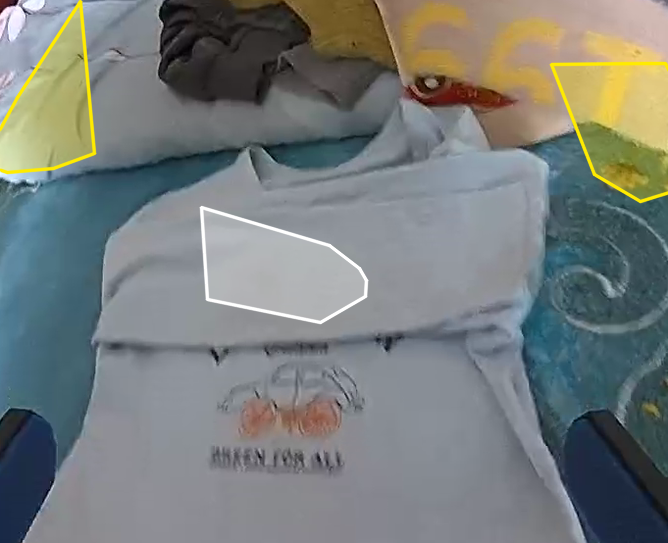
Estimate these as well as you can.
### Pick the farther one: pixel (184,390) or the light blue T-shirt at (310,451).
pixel (184,390)

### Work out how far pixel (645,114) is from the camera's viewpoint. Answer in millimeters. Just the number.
352

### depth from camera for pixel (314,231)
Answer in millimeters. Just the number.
429

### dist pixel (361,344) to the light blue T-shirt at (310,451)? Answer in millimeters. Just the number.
73

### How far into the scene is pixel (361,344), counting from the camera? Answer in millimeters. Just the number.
370

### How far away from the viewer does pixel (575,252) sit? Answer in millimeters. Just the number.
349

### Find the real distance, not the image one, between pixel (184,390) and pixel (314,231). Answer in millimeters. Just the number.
144

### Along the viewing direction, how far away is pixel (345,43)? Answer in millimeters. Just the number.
431

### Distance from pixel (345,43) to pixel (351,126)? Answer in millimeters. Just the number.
66

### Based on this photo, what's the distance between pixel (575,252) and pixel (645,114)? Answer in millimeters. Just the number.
109

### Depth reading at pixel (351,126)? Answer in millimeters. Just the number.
463

